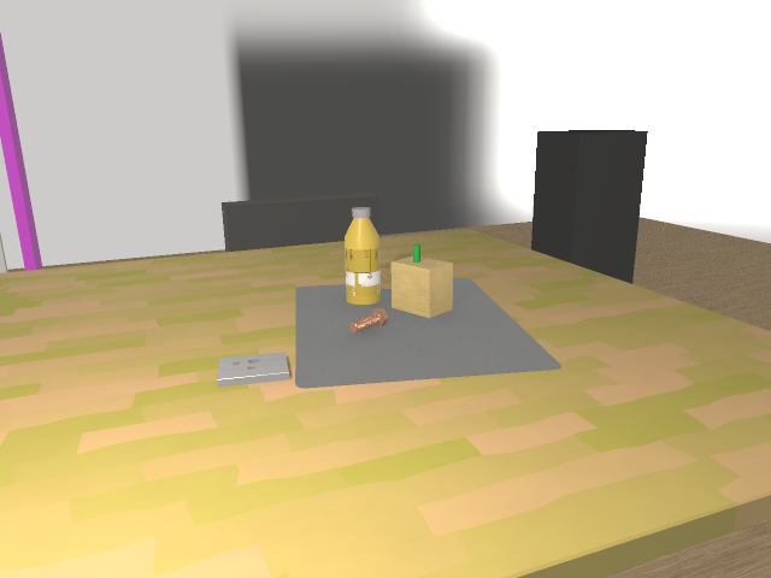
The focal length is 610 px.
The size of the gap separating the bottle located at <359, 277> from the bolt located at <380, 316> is 4 inches.
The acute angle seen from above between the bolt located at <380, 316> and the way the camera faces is 38 deg.
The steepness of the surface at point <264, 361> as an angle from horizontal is 1 deg.
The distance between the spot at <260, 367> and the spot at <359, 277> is 12 inches.
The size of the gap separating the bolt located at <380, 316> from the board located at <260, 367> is 4 inches.
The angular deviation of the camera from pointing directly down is 74 deg.
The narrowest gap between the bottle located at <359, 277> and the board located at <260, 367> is 9 inches.
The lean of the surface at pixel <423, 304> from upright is 0 deg.
